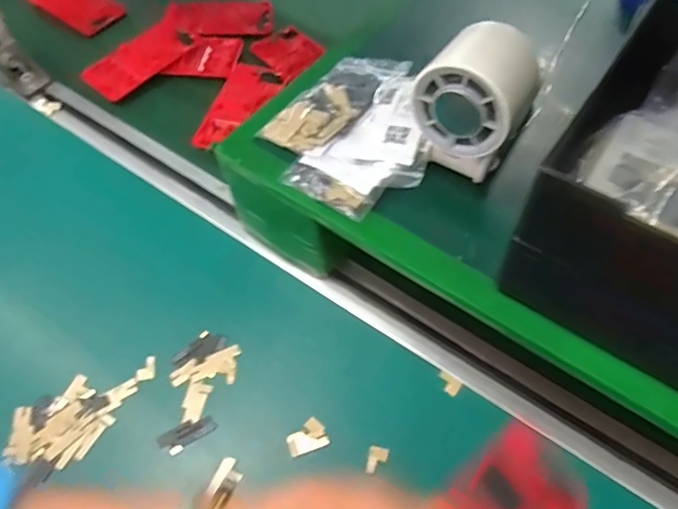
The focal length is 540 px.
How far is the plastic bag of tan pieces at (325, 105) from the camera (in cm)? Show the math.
Edges: (257, 134), (411, 62)
Actual size ≈ 12.7 cm
Apparent size = sqrt((411 - 257)^2 + (134 - 62)^2) = 170 px
Distance = focal length * actual size / apparent size = 540 * 12.7 / 170 = 40.3 cm
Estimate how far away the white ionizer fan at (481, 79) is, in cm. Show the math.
Edges: (516, 28), (432, 161)
Actual size ≈ 9.9 cm
Apparent size = sqrt((516 - 432)^2 + (161 - 28)^2) = 157 px
Distance = focal length * actual size / apparent size = 540 * 9.9 / 157 = 34.1 cm
